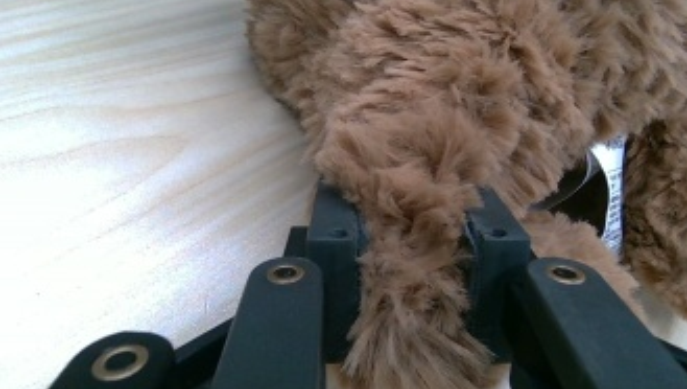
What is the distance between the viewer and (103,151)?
0.434 ft

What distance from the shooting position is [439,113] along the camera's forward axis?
83 mm

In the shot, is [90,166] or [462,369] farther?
[90,166]

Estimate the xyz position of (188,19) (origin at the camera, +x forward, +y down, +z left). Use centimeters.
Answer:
(17.9, -6.9, 6.1)

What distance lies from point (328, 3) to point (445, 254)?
0.075 metres

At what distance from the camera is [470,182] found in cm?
8.3

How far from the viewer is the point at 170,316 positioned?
11.0 centimetres

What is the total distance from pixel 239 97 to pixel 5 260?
8.4 cm

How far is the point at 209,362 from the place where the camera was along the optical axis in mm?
67

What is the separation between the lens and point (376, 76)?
0.091 m

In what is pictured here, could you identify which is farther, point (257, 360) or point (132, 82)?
point (132, 82)

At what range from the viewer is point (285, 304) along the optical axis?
6.4 cm

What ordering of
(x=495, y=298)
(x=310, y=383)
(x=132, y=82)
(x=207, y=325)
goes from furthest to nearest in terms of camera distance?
(x=132, y=82)
(x=207, y=325)
(x=495, y=298)
(x=310, y=383)

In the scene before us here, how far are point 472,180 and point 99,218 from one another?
95 millimetres

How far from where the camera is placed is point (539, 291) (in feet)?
0.209

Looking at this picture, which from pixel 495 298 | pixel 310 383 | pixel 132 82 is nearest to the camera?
pixel 310 383

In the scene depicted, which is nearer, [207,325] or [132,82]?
[207,325]

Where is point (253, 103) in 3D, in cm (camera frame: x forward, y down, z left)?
(16.1, -3.2, 3.2)

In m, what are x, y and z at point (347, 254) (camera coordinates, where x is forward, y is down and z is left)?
(0.073, 0.010, -0.001)

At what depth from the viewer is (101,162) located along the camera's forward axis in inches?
5.11

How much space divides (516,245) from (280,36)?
9.9 cm

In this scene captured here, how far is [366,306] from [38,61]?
0.137 meters

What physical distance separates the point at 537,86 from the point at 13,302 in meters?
0.121
